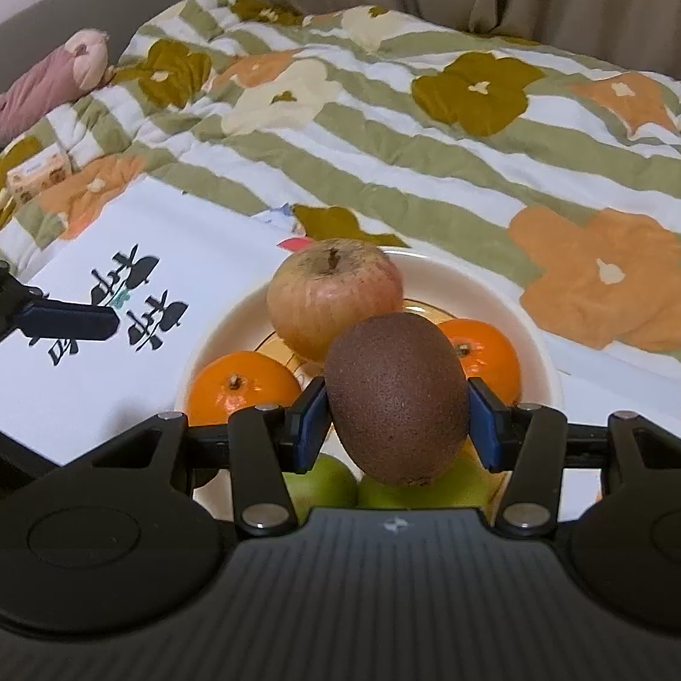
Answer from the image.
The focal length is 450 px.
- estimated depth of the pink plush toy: 31.2 in.
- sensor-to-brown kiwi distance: 4.9 in.
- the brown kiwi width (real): 1.6 in.
